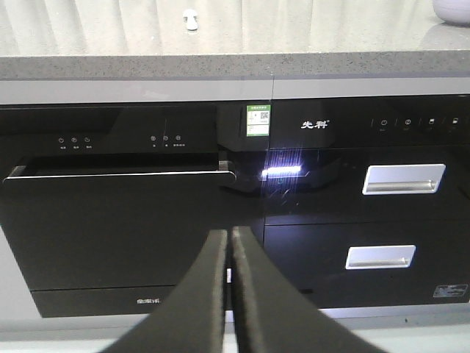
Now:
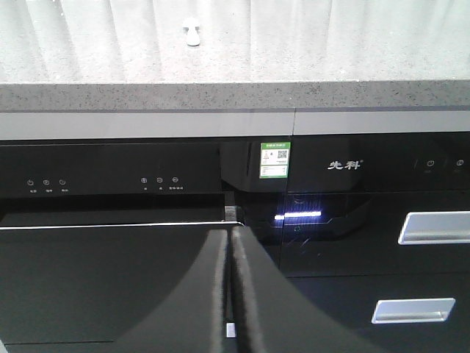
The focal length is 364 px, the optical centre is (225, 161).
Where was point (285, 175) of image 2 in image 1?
[267, 133]
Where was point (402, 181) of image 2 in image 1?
[361, 138]
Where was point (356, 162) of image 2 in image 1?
[324, 122]
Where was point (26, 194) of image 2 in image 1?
[57, 150]
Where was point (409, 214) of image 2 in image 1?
[370, 167]
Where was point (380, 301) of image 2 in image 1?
[351, 248]
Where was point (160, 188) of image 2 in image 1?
[166, 145]
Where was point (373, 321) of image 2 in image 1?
[347, 267]
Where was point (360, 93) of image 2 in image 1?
[322, 62]
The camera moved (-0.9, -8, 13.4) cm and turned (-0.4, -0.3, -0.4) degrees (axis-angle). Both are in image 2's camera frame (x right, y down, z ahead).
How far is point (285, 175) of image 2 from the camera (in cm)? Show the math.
Same point in image 1: (267, 133)
Lens distortion: small
With the camera's turn undone = (267, 133) rotated by (0.4, 0.3, 0.4) degrees = (269, 131)
Disparity in y = 131 - 175 = -44 px
Pixels from centre = 131 - 161 = -30 px
Depth = (focal length × move down - pixels from centre × move ahead) / disparity = (364 × (-8) - (-30) × 13.4) / (-44) = (-2912 - (-402)) / (-44) = -2510 / (-44) = 57.0 cm
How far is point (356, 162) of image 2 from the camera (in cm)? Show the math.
Same point in image 1: (324, 122)
Lens distortion: small
With the camera's turn undone = (324, 122) rotated by (0.4, 0.3, 0.4) degrees = (326, 120)
Disparity in y = 120 - 162 = -42 px
Pixels from centre = 120 - 161 = -41 px
Depth = (focal length × move down - pixels from centre × move ahead) / disparity = (364 × (-8) - (-41) × 13.4) / (-42) = (-2912 - (-549.4)) / (-42) = -2362.6 / (-42) = 56.3 cm
